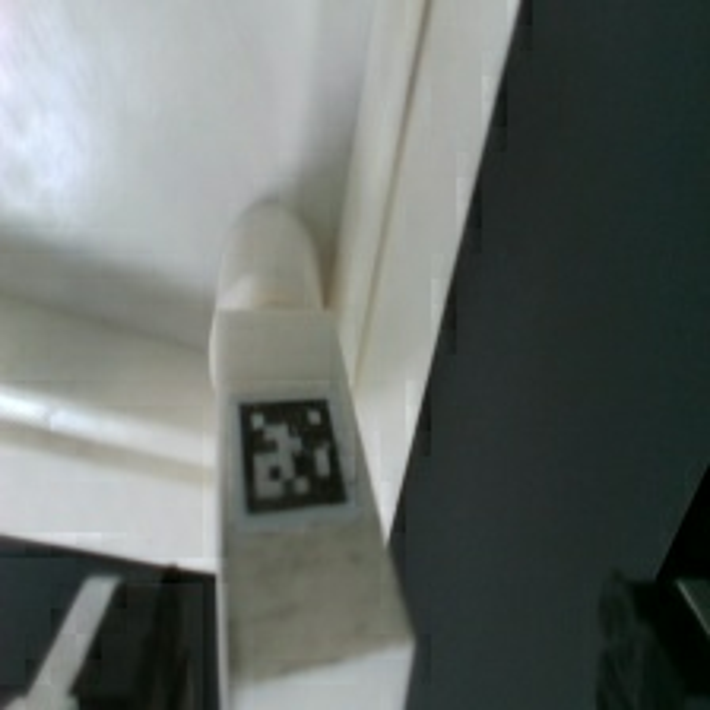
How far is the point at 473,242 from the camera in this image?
17.3cm

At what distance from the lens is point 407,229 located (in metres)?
0.136

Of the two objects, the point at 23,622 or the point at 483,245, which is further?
the point at 23,622

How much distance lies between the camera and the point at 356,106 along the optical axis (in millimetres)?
152

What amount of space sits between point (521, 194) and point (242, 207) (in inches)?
3.66

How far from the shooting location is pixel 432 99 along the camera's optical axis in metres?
0.126

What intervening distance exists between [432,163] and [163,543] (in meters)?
0.107

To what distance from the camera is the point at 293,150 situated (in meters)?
0.154

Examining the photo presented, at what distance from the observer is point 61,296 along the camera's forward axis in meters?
0.159

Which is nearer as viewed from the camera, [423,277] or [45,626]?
[423,277]

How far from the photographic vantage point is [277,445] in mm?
103

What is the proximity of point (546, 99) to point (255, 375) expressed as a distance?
0.108m

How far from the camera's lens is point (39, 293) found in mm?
158

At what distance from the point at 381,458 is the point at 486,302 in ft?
0.175

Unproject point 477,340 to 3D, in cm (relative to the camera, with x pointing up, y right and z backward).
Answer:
(0.2, 4.3, -18.6)

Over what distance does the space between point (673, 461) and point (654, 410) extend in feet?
0.072

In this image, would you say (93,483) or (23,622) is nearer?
(93,483)

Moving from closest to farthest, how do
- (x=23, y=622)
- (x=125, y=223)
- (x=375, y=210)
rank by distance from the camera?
1. (x=375, y=210)
2. (x=125, y=223)
3. (x=23, y=622)

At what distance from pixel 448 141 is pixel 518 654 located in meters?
0.171

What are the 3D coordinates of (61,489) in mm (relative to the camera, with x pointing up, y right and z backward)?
(-24, -89, -150)

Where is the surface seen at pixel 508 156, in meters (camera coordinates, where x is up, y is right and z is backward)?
(0.036, 0.049, -0.166)

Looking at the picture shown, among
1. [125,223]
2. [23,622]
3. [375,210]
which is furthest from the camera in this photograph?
[23,622]

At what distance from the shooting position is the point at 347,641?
0.081m
